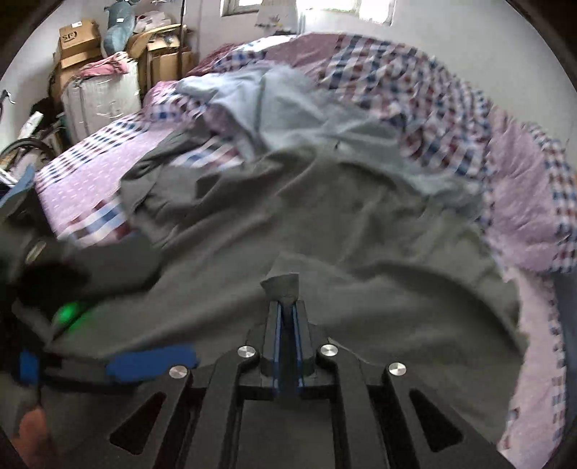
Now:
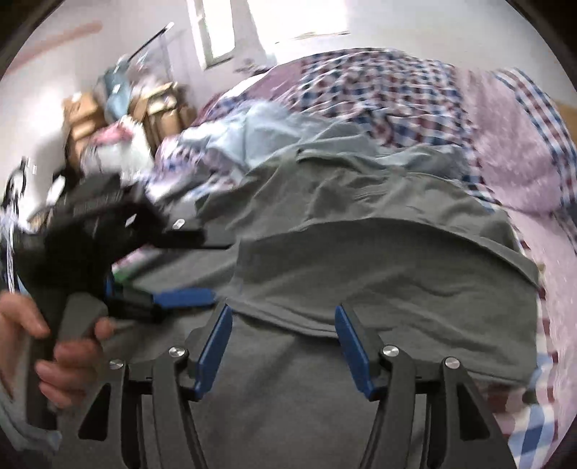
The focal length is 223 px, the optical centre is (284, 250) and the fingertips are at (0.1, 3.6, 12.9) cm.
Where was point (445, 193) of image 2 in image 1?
[475, 247]
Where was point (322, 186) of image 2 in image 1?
[368, 210]
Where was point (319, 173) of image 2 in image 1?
[361, 187]
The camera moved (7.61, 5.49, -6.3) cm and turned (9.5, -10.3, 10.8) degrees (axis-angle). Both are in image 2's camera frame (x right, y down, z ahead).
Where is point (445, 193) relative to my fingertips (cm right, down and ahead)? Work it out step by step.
In image 1: (475, 247)
Lens distortion: too large to triangulate
Depth by eye ≈ 23.6 cm
Right of the camera ≈ 21.8 cm
Down from the camera ≈ -7.7 cm
Offset = (right, down, depth) - fingertips = (21.8, -7.7, 23.6) - (0.1, 3.6, 12.9) = (21.7, -11.3, 10.7) cm
Would the fingertips close on that exact spot? no
